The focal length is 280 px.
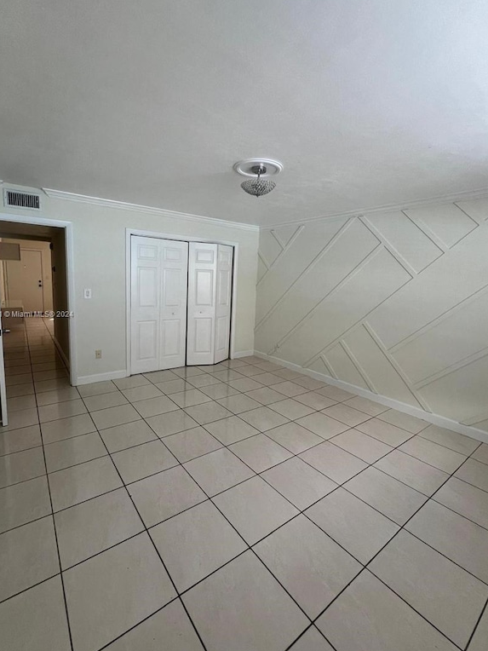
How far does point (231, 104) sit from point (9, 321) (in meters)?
8.70

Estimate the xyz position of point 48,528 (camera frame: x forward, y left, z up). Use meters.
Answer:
(1.67, 1.15, -1.19)

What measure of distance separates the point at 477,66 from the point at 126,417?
3.50 m

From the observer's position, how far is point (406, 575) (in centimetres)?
158

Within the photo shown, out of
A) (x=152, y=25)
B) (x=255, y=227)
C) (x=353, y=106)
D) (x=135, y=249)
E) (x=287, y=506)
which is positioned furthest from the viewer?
(x=255, y=227)

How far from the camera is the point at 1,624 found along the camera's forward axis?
1214 mm

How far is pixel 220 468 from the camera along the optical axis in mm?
2269

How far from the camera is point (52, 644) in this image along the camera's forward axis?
1.16 metres

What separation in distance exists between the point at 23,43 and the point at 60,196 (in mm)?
2446

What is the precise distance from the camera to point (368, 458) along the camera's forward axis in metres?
2.55

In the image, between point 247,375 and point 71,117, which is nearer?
point 71,117

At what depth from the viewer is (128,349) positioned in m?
4.05

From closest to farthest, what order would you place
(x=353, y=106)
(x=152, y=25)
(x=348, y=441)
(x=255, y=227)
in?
(x=152, y=25) → (x=353, y=106) → (x=348, y=441) → (x=255, y=227)

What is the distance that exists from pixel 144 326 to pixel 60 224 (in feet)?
5.49

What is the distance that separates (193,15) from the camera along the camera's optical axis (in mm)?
999

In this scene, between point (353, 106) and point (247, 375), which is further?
point (247, 375)

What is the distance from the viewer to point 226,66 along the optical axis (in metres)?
1.24

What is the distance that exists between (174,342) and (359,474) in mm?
3132

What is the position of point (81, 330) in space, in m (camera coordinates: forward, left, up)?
(3.61, 2.12, -0.05)

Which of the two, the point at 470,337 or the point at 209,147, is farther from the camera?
the point at 470,337

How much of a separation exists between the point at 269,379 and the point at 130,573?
3027 mm

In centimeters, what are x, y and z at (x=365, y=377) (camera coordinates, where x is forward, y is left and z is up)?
(382, -159, -68)

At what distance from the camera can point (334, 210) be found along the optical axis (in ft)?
12.0
